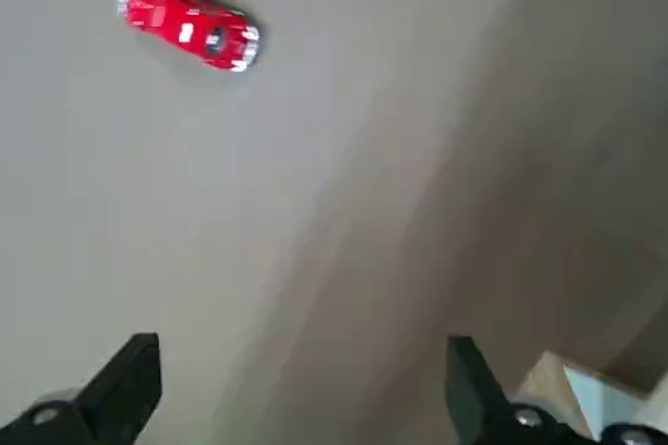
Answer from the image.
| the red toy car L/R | left |
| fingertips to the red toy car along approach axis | 237 millimetres |
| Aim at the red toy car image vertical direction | up |
